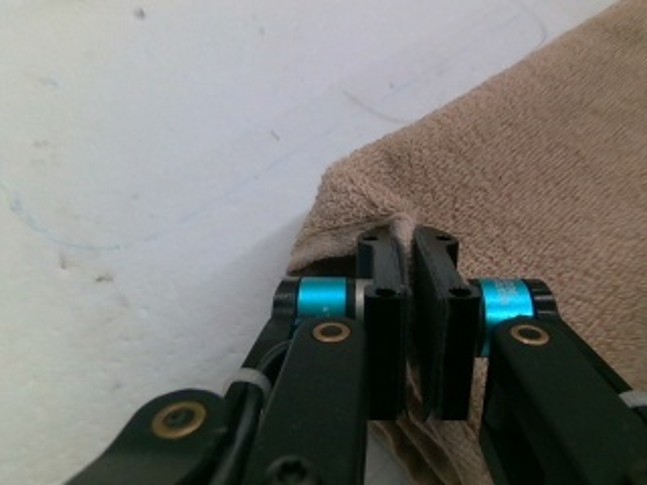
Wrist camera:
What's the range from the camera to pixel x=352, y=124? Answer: ~19.3 centimeters
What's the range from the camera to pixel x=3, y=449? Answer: ~12.0 centimeters
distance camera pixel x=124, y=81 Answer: ~19.5 centimeters
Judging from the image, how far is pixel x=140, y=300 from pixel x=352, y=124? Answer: ~11.1 centimeters
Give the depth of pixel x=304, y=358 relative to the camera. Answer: ~6.5 centimeters
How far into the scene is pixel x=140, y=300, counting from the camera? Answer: ~14.4 centimeters
